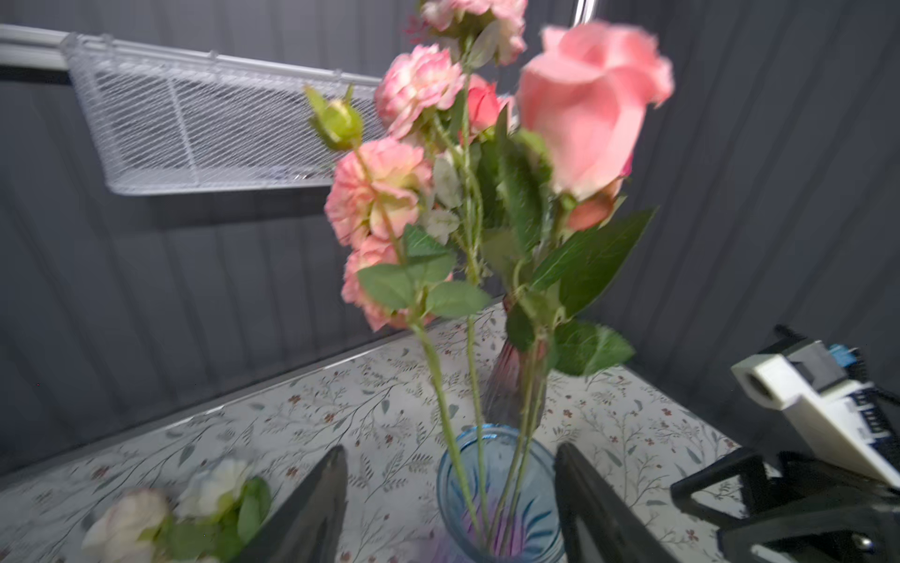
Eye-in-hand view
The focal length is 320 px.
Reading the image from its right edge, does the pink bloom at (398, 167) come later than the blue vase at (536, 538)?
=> yes
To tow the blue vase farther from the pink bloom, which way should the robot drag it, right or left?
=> right
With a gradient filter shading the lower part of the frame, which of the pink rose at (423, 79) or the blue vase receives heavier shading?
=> the blue vase
